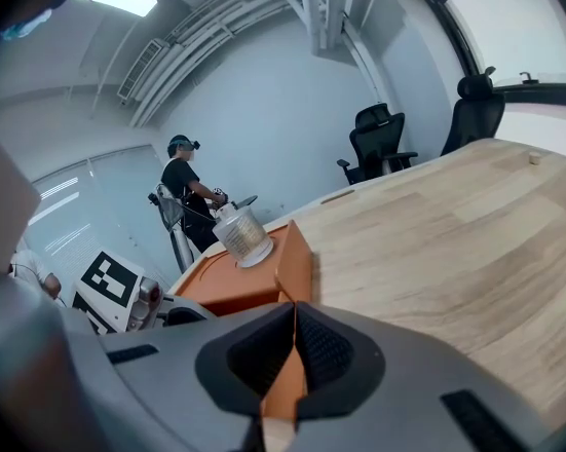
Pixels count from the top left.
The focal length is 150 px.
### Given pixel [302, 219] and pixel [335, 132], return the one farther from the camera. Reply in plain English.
Of pixel [302, 219] and pixel [335, 132], the camera is farther from pixel [335, 132].

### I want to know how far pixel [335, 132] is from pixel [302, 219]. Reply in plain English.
Pixel [335, 132] and pixel [302, 219] are 176 cm apart.

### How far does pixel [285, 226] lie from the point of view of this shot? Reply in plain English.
In camera coordinates, pixel [285, 226] has a depth of 29 cm.

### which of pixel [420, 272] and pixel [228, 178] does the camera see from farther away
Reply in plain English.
As for pixel [420, 272] and pixel [228, 178], the farther away is pixel [228, 178].

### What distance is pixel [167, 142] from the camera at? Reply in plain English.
The distance from the camera to pixel [167, 142] is 215 cm.

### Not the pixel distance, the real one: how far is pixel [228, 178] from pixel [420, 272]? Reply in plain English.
The actual distance between pixel [228, 178] and pixel [420, 272] is close to 249 cm.

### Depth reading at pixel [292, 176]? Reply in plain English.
The range from the camera to pixel [292, 176] is 208 cm.

